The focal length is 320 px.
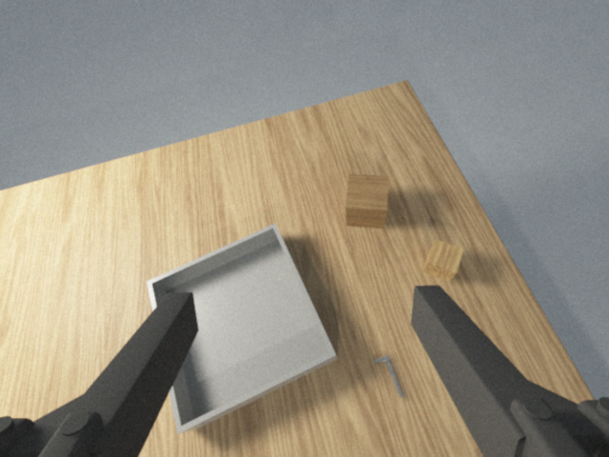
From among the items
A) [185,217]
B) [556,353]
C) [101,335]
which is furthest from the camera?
[185,217]

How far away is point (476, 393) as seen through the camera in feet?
0.251

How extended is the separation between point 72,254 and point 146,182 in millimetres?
136

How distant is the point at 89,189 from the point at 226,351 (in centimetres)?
33.4

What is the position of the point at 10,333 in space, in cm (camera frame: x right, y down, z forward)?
(-35.7, 12.8, 39.3)

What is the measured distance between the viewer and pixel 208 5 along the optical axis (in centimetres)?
202.3

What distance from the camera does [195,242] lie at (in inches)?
16.43

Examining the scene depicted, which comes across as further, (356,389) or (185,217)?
(185,217)

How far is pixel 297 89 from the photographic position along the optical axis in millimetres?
1565

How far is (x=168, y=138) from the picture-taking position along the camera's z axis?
60.16 inches

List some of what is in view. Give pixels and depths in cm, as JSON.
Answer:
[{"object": "tray", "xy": [243, 327], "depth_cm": 35.6}, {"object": "cube", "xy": [442, 260], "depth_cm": 33.4}, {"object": "hex key", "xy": [391, 372], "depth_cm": 31.5}]

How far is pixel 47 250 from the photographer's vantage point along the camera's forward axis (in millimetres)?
443

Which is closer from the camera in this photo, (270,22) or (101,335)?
(101,335)

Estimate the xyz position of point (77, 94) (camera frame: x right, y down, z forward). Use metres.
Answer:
(-1.249, -0.736, 1.781)

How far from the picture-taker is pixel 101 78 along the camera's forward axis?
182.1cm

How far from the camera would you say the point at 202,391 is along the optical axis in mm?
331

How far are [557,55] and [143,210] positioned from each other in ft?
5.991

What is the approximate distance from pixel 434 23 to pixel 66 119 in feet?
6.465
